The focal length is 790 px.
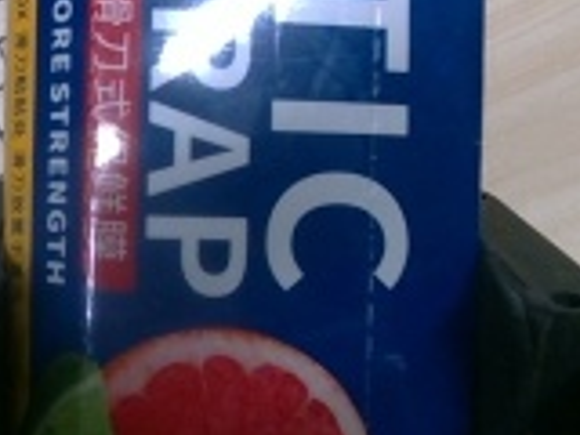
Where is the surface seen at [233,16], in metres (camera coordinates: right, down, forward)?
(-0.006, -0.020, 0.078)

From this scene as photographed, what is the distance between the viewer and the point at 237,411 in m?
0.079

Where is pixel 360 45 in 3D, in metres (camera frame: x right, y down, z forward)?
(0.007, -0.017, 0.081)

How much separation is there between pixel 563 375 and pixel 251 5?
4.6 centimetres

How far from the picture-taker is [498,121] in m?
0.282

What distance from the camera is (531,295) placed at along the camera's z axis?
0.080 m

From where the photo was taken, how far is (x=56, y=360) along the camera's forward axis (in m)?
0.077

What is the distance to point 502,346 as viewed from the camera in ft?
0.270

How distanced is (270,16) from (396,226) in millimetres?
25

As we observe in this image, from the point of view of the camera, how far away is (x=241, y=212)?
7.9 cm

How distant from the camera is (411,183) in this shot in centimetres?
8.4

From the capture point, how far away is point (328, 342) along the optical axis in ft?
0.267

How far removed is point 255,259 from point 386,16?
0.028m

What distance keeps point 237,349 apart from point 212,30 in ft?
0.105

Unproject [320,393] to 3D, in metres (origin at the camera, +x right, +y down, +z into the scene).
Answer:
(0.003, 0.017, 0.081)

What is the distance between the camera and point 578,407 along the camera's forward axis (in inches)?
3.15
